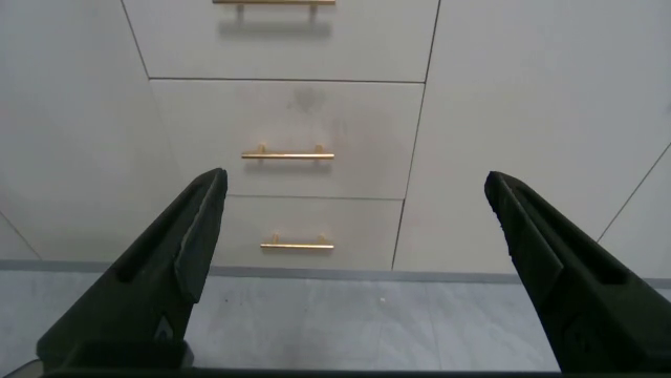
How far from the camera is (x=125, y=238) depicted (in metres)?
0.724

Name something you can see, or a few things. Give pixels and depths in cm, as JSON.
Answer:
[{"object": "drawers", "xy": [288, 125], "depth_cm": 53.0}]

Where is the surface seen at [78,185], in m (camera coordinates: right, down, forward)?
(-0.469, -0.010, 0.633)

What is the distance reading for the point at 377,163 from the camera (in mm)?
569

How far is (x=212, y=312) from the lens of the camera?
78.9 cm

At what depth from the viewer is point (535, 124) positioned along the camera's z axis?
0.526 metres

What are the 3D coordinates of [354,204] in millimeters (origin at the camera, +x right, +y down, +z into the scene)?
(40, 25, 628)

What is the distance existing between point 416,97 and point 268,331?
0.578 m

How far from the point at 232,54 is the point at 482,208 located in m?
0.497

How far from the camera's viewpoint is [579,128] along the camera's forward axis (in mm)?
532

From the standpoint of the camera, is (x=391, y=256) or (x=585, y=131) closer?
(x=585, y=131)

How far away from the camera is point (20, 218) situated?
701 mm

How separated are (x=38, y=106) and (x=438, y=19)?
605 millimetres

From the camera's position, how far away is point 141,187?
2.062 feet

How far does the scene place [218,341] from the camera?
0.740 m

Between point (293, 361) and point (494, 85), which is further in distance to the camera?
point (293, 361)

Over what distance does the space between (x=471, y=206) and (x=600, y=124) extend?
0.760ft
